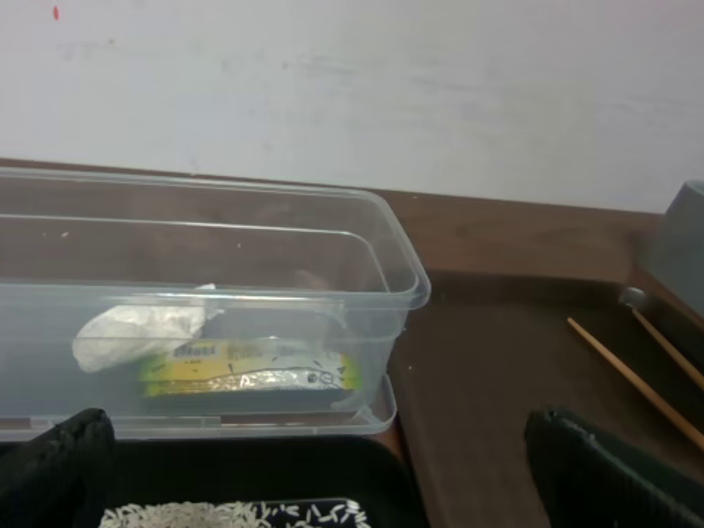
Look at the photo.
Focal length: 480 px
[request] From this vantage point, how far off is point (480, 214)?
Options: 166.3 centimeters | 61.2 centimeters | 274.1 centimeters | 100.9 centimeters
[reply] 61.2 centimeters
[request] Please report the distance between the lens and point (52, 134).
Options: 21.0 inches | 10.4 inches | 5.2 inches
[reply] 21.0 inches
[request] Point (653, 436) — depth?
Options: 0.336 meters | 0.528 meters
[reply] 0.336 meters
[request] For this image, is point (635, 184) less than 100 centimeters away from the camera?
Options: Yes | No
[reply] Yes
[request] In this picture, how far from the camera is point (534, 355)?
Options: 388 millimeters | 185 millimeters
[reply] 388 millimeters
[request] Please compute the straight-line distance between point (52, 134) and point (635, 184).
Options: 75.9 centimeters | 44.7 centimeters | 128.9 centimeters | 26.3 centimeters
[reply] 75.9 centimeters
